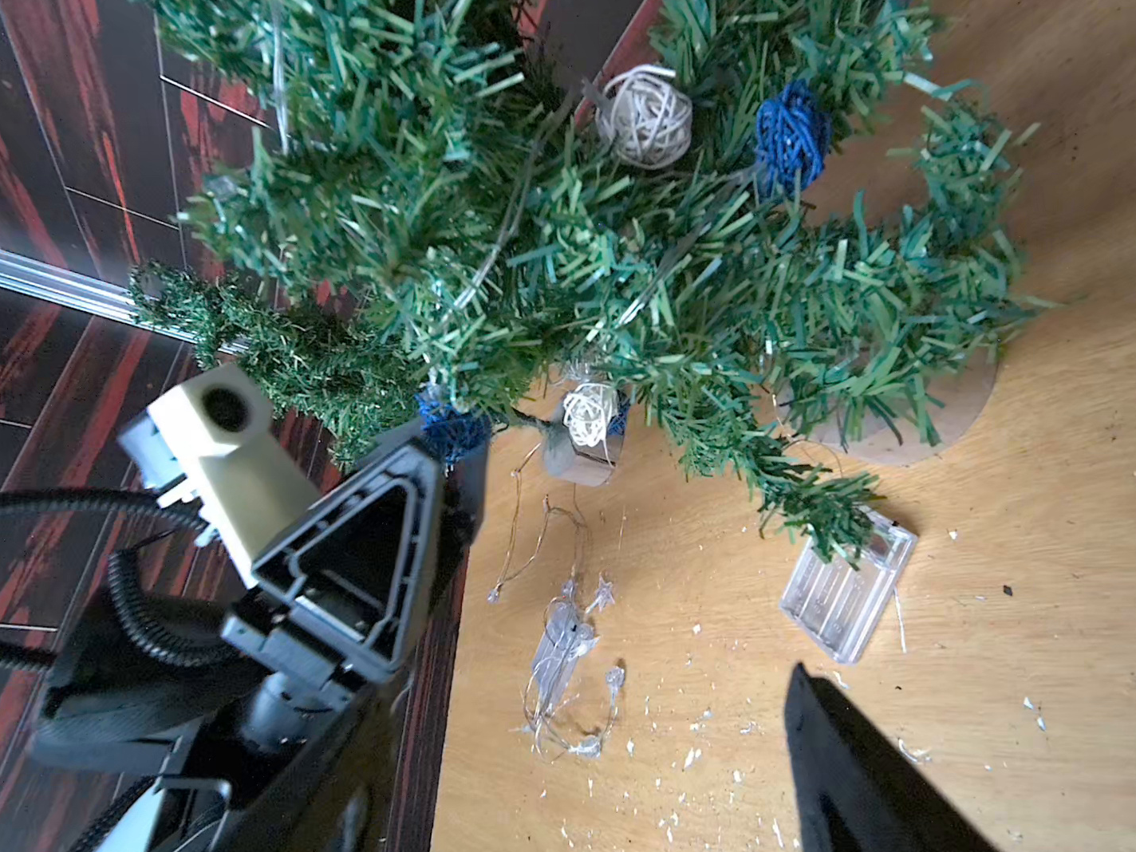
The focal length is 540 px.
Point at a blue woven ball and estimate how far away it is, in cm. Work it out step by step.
Position in the image: (794, 128)
Edge pixels: (756, 138), (830, 138)
Span in the image = 830 - 756 = 74 px
True span ~ 2.2 cm
Depth = focal length * true span / span in the image = 540 * 2.2 / 74 = 16.1 cm
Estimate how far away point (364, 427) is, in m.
0.457
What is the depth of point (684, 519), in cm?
45.7
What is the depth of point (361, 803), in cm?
8.5
